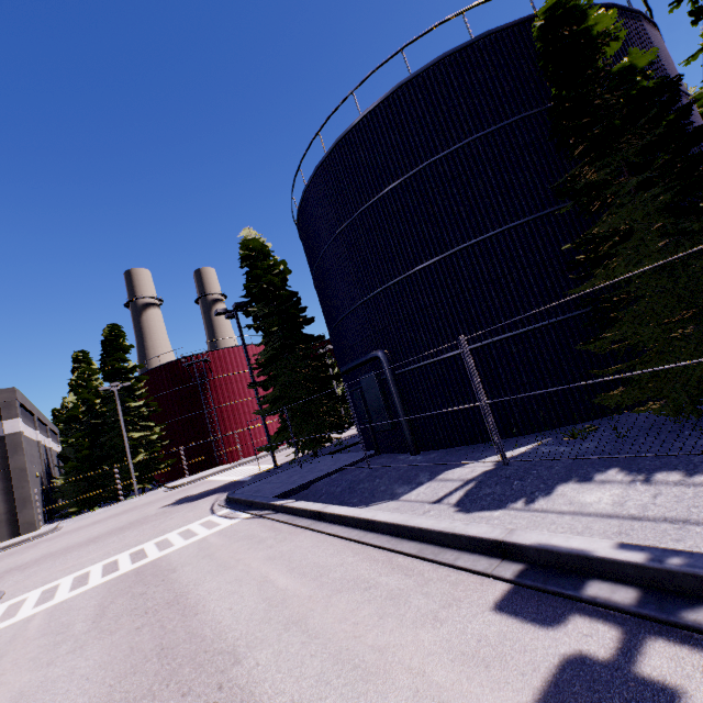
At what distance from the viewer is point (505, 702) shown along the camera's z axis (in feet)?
8.89

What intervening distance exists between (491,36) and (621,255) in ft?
27.5

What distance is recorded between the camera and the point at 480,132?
1099cm

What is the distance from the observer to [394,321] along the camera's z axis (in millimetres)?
12734

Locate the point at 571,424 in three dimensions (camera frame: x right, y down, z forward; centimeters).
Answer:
(621, 206, 991)

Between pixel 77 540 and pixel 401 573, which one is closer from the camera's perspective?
pixel 401 573

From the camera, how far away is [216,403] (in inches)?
1478

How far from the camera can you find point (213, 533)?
34.7 ft

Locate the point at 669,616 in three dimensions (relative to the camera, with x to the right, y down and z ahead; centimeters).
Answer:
(266, 222, 294)

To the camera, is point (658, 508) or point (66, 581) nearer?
point (658, 508)

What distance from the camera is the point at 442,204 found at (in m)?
11.4

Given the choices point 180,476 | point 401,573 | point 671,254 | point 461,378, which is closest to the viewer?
point 401,573

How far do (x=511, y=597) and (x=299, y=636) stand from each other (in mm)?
2564

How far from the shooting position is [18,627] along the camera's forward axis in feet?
24.9

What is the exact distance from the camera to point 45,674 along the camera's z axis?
17.2ft

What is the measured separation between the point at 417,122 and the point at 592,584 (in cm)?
1293

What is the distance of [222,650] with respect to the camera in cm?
450

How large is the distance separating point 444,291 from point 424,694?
10.1 meters

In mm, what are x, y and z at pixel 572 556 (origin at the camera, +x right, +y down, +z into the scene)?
(2436, 2255, 3869)

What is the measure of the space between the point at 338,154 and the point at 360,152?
114cm

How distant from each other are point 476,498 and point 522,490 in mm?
968

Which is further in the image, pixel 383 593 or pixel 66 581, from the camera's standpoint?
pixel 66 581

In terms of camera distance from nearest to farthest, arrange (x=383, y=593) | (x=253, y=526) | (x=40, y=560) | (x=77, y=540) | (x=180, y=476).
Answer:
(x=383, y=593) < (x=253, y=526) < (x=40, y=560) < (x=77, y=540) < (x=180, y=476)
